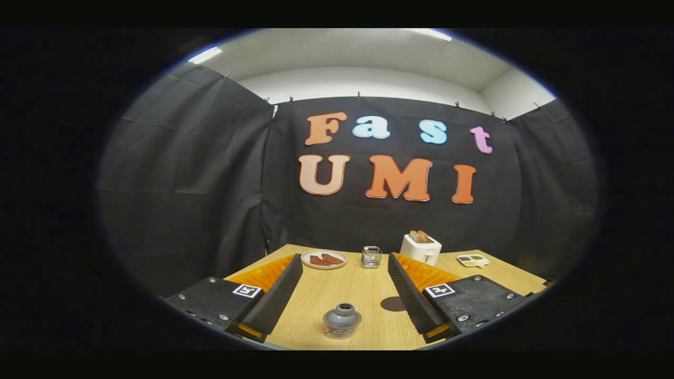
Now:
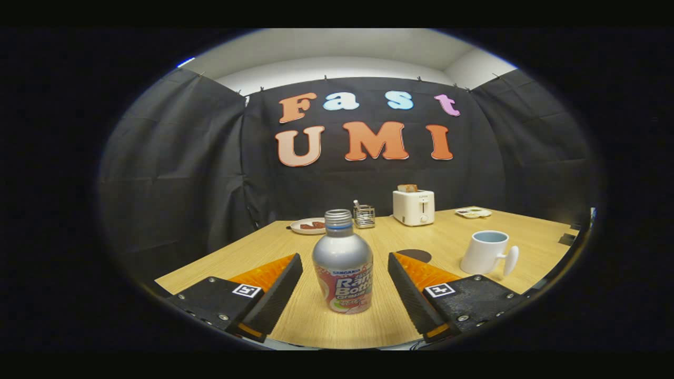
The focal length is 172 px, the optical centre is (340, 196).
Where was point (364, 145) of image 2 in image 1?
[387, 183]
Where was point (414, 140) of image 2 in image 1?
[438, 181]
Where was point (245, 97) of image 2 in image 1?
[273, 105]
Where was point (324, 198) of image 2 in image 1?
[338, 229]
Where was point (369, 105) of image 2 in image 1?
[401, 135]
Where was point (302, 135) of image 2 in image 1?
[326, 162]
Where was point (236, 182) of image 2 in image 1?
[253, 200]
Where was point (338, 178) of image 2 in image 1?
[355, 212]
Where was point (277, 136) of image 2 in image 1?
[300, 158]
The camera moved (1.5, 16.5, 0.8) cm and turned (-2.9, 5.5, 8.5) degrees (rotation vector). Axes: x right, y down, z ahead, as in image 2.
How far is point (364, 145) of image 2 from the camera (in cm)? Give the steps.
Same point in image 1: (387, 183)
Lens distortion: too large to triangulate
Depth by eye ≈ 94.4 cm
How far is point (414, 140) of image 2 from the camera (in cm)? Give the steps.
Same point in image 1: (438, 181)
Lens distortion: too large to triangulate
Depth by eye ≈ 90.9 cm
